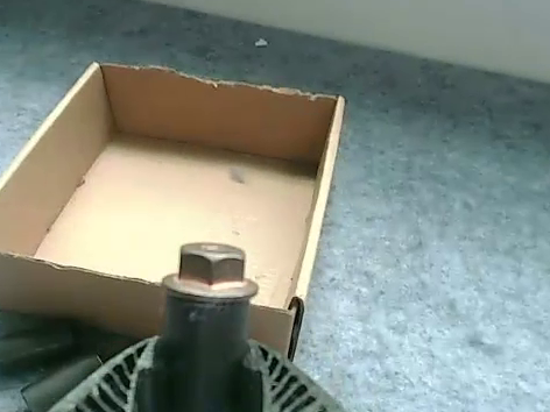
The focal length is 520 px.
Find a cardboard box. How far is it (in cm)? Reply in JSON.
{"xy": [154, 160], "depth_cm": 33.3}
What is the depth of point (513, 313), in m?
0.264
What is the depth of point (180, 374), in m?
0.113
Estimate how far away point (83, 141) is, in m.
0.311
